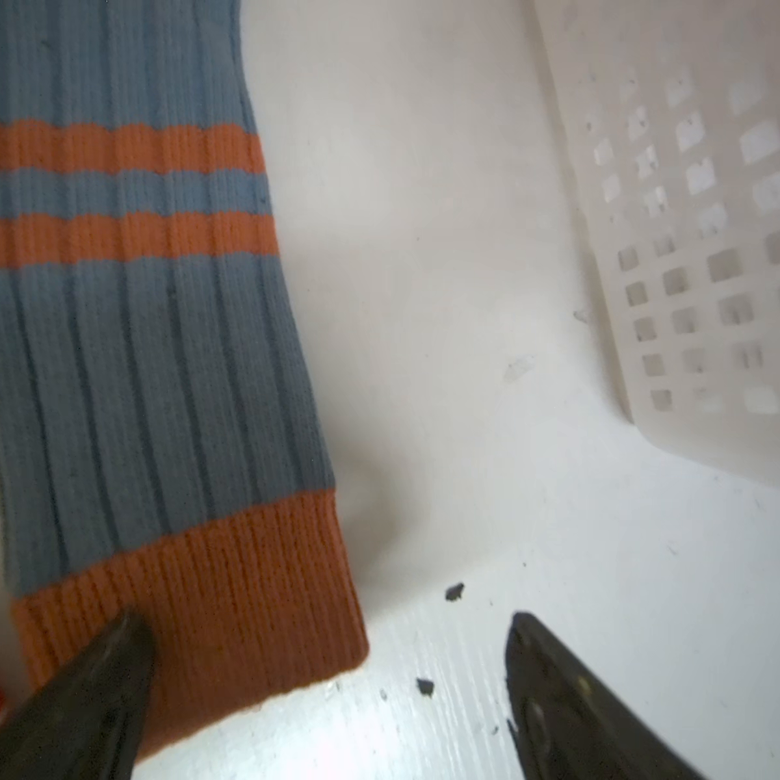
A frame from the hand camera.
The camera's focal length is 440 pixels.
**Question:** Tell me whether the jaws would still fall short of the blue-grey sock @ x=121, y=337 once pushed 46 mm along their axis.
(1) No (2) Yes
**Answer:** 1

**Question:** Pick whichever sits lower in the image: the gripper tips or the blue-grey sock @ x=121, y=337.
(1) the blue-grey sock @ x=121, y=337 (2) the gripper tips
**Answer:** 2

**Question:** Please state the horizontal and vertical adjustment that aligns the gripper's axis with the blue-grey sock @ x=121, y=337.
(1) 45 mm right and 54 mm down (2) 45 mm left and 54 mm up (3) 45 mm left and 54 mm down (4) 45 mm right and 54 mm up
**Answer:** 2

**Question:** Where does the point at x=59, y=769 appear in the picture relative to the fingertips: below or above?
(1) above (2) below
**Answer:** 2

